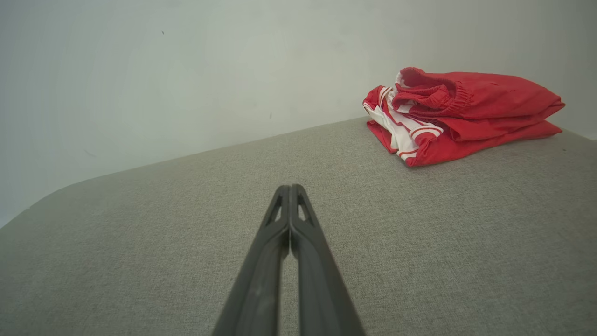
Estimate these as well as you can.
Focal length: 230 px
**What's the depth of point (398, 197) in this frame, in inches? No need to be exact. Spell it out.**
nine inches

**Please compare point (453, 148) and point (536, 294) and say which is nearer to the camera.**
point (536, 294)

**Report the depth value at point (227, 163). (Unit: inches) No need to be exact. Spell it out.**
fifteen inches

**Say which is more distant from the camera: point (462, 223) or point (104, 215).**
point (104, 215)

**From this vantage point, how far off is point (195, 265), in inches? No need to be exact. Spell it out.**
nine inches

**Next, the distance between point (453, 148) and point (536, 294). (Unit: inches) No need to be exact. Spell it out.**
six inches

